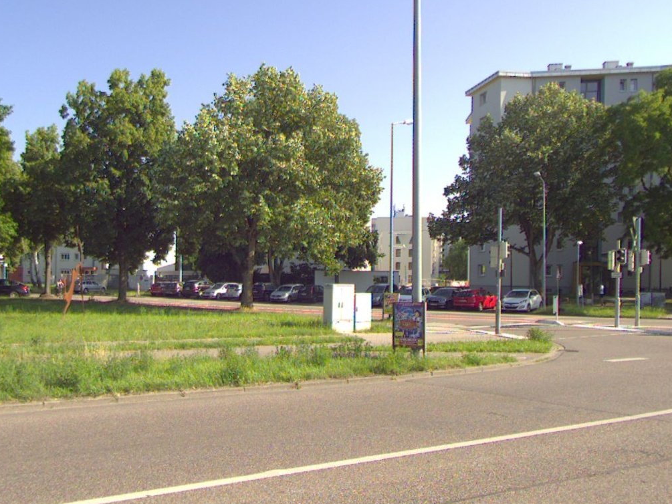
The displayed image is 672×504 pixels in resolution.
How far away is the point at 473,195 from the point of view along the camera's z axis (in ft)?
200

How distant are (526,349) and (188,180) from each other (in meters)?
18.0

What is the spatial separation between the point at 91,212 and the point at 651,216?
44.0 m

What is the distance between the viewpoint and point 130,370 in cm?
983

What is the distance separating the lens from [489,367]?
41.7 feet

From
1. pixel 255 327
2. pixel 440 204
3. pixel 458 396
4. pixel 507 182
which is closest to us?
pixel 458 396

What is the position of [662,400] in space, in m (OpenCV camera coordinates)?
(4.25, 1.91, 9.57)

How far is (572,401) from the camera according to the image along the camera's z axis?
367 inches

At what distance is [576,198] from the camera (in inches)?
2135

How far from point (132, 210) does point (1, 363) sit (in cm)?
2896

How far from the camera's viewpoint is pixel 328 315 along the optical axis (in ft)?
76.4

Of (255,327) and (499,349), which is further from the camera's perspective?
(255,327)

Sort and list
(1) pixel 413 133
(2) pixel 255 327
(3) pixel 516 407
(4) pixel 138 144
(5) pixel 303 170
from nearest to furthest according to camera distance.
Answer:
(3) pixel 516 407
(1) pixel 413 133
(2) pixel 255 327
(5) pixel 303 170
(4) pixel 138 144

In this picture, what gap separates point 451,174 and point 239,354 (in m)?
53.1

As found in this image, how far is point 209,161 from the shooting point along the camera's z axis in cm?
2796

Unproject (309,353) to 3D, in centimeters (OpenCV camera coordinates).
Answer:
(-50, 176, 1197)

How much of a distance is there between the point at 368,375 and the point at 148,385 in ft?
12.8

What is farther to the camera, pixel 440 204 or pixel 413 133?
pixel 440 204

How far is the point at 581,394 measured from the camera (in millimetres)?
9838

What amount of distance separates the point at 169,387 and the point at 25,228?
3859 cm

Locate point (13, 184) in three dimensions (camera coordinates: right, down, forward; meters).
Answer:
(-21.79, -4.49, 41.82)

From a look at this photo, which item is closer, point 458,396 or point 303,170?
point 458,396

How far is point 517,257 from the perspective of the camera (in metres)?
74.7
